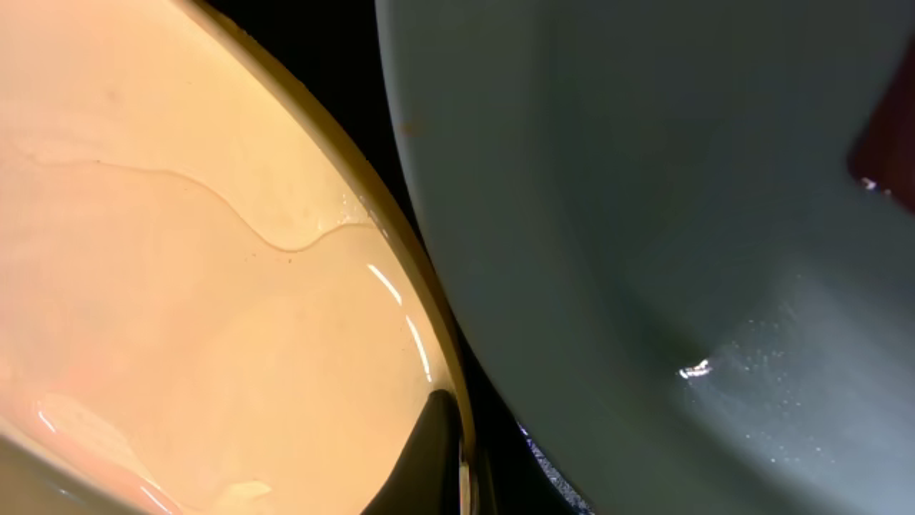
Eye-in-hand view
**sideways offset the wet yellow plate seen at x=186, y=243 vs gripper
Report lengths in millimetres. Count right as positive.**
-60

**Along the approach axis only, how far from the fingertips to the wet yellow plate seen at x=186, y=243? Report lengths in millimetres.**
23

**To get the wet yellow plate seen at x=186, y=243 straight ahead of the gripper, up or down in its camera view?**
up

